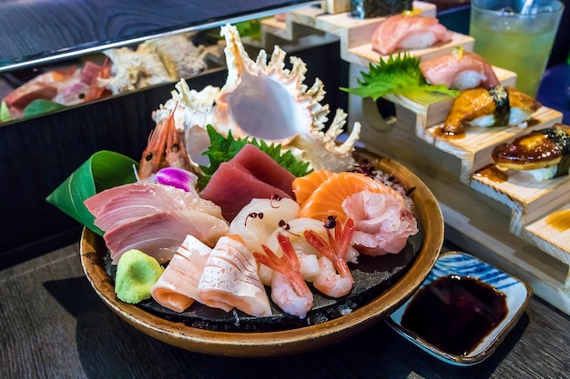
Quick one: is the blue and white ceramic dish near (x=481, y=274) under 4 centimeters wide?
no
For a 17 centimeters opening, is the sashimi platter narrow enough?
no
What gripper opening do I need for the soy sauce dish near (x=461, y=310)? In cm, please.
around 8.9 centimeters
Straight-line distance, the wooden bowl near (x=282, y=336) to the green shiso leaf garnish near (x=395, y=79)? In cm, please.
around 24.6 centimeters
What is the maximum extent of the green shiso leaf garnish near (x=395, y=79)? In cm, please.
around 9.1 centimeters
